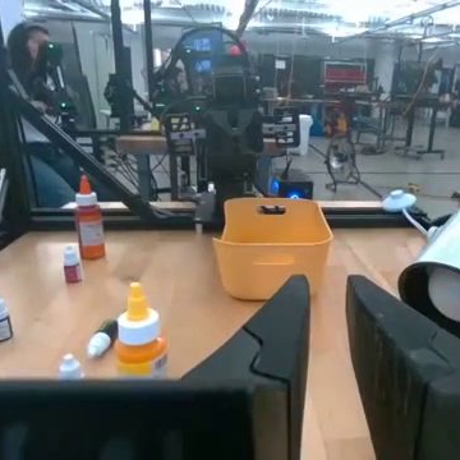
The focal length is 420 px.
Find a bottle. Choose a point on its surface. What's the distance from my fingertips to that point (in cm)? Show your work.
Where the fingertips would meet: pixel (332, 299), depth ≈ 10.9 cm
Bottle: pixel (142, 355), depth ≈ 27.4 cm
Ahead = object depth - fingertip depth = 27.4 - 10.9 = 16.5 cm
Right of the fingertips ≈ -10.9 cm
Down from the fingertips ≈ 6.6 cm
Straight-line distance = sqrt(ahead^2 + right^2 + down^2) = sqrt(16.5^2 + (-10.9)^2 + 6.6^2) = 20.8 cm
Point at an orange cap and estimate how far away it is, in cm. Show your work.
Pixel: (136, 302)
Opposite edges: (137, 283), (137, 320)
Span in pixels = 320 - 283 = 37 px
True span ≈ 2.5 cm
Depth = focal length * true span / span in pixels = 420 * 2.5 / 37 = 28.4 cm
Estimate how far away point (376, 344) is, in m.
0.08
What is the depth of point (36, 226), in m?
0.69
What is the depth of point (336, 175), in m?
3.62
